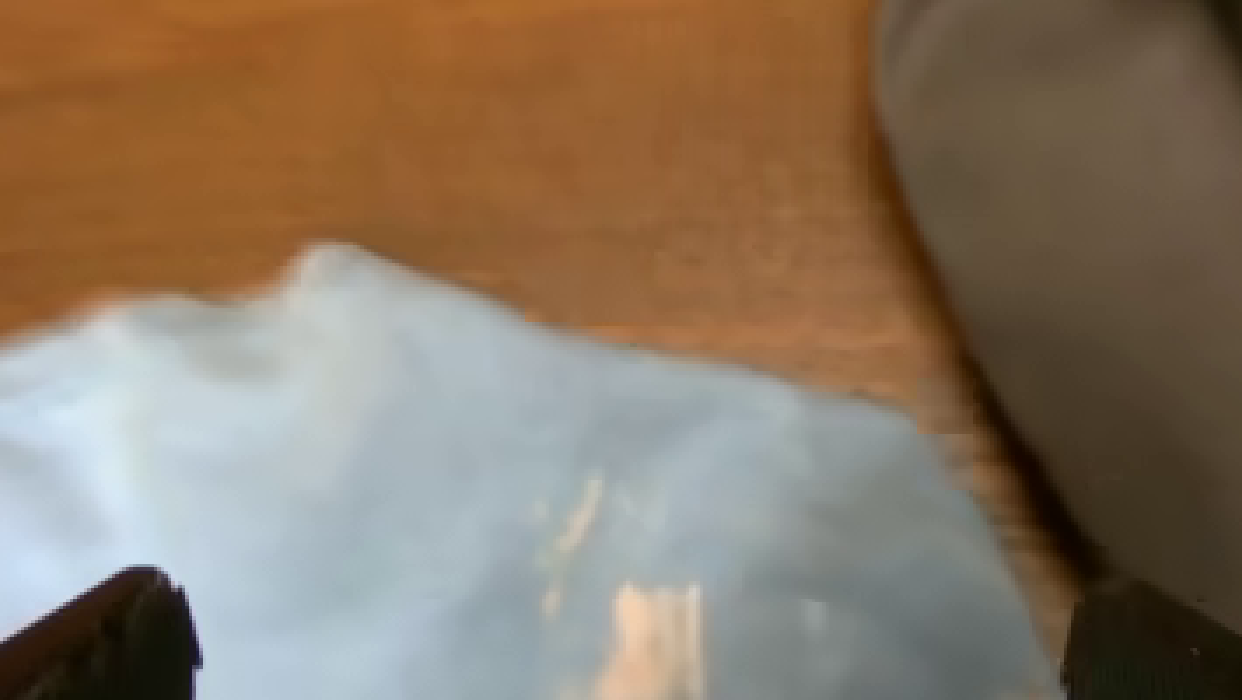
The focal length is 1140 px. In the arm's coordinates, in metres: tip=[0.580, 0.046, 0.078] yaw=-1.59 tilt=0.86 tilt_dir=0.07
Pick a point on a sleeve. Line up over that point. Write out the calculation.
Sleeve: at (393, 509)
Spot straight below the gripper: (681, 678)
Offset right in the image ≈ -0.047 m
Offset up in the image ≈ 0.026 m
Image right, in the arm's axes = (cos(yaw), sin(yaw)) = (cos(-1.59), sin(-1.59)) = (-0.019, -1.000)
Image up, in the arm's axes = (-sin(yaw), cos(yaw)) = (1.000, -0.019)
Move = offset right × image right + offset up × image up = -0.047 × (-0.019, -1.000) + 0.026 × (1.000, -0.019) = (0.027, 0.047) m
New position = tip + move = (0.580, 0.046) + (0.027, 0.047) = (0.607, 0.093) m
Distance to move = √(0.027² + 0.047²) = 0.054 m
Lined up before moving (within 0.02 m)? 0.054 ≥ 0.02, so no
